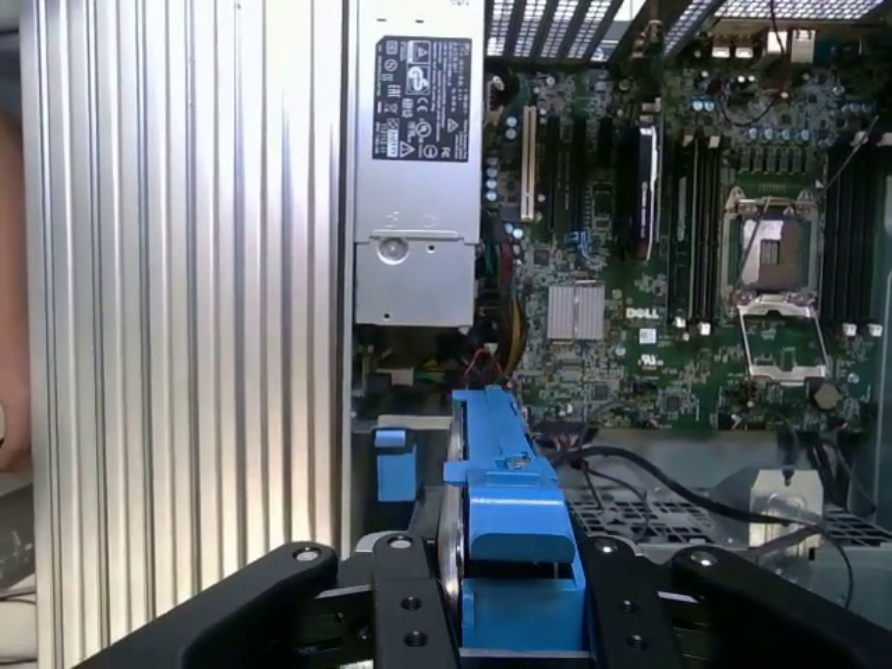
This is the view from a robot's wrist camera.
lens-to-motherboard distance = 17 in
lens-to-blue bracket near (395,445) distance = 12 in
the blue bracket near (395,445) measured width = 1 in
